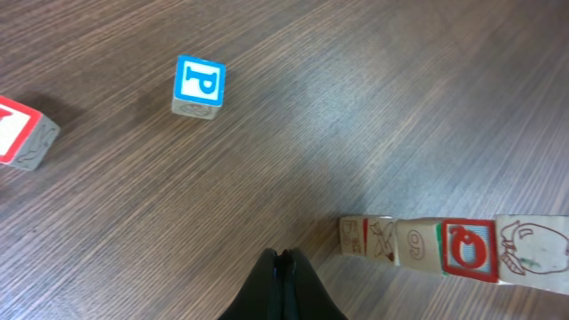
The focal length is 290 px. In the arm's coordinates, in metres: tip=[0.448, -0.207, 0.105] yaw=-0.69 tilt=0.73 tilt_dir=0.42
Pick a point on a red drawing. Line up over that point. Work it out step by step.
Red drawing: pixel (530, 256)
Where the gripper would land: (220, 237)
Error right in the picture ≈ 0.109 m
Error up in the picture ≈ -0.001 m
Picture right, in the arm's axes = (cos(yaw), sin(yaw)) = (cos(-0.69), sin(-0.69)) = (0.771, -0.637)
Picture up, in the arm's axes = (-sin(yaw), cos(yaw)) = (0.637, 0.771)
Move = error right × picture right + error up × picture up = 0.109 × (0.771, -0.637) + (-0.001) × (0.637, 0.771) = (0.083, -0.070) m
Goal = tip + move = (0.448, -0.207) + (0.083, -0.070) = (0.531, -0.277) m
Distance to move = √(0.083² + (-0.070)²) = 0.109 m
Lined up before moving (within 0.02 m)? 0.109 ≥ 0.02, so no
